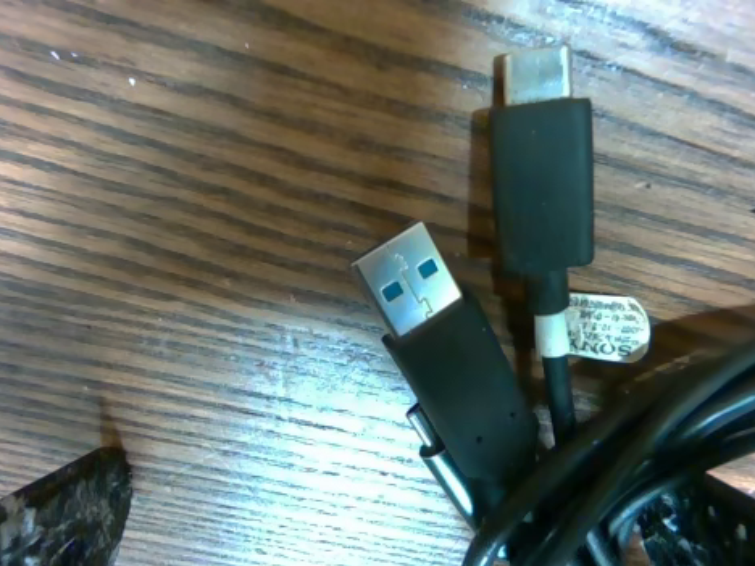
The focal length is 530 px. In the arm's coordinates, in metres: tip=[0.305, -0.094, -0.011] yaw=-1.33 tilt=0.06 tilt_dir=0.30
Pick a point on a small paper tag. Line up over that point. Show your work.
Small paper tag: pixel (607, 320)
Where the gripper would land: (380, 474)
Error right in the image ≈ 0.036 m
Error up in the image ≈ 0.032 m
Image right, in the arm's axes = (cos(yaw), sin(yaw)) = (cos(-1.33), sin(-1.33)) = (0.238, -0.971)
Image up, in the arm's axes = (-sin(yaw), cos(yaw)) = (0.971, 0.238)
Move = error right × image right + error up × image up = 0.036 × (0.238, -0.971) + 0.032 × (0.971, 0.238) = (0.040, -0.027) m
New position = tip + move = (0.305, -0.094) + (0.040, -0.027) = (0.345, -0.121) m
Length of the move = √(0.040² + (-0.027)²) = 0.048 m
Lined up to begin with (within 0.02 m)? 0.048 ≥ 0.02, so no
